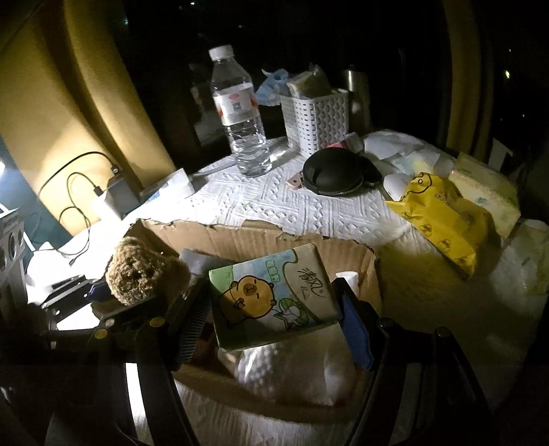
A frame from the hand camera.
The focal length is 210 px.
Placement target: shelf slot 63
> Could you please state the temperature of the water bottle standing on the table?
The temperature of the bottle cannot be determined from a photograph.
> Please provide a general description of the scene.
A dark gripper holds an item with a colourful cartoon print above an open cardboard box on a table with a white, textured covering. Various household items, including a clear plastic bottle, a white basket and a yellow package, are placed behind and beside the box. Yellowish curtains and a dark background are visible beyond the table.
> Tell which is farther away: the surface at (171, 142) or the cardboard box at (261, 236).
surface at (171, 142)
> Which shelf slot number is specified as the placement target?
Shelf slot 63.
> Please compute the straight-line distance between the cardboard box at (261, 236) and the tissue pack at (271, 298). (Unit: centimetres)
8.3
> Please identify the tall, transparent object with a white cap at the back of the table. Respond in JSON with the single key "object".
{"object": "plastic bottle"}
> How far into the scene is the tissue pack at (271, 298), counting from the camera? (Unit: centimetres)
10.1
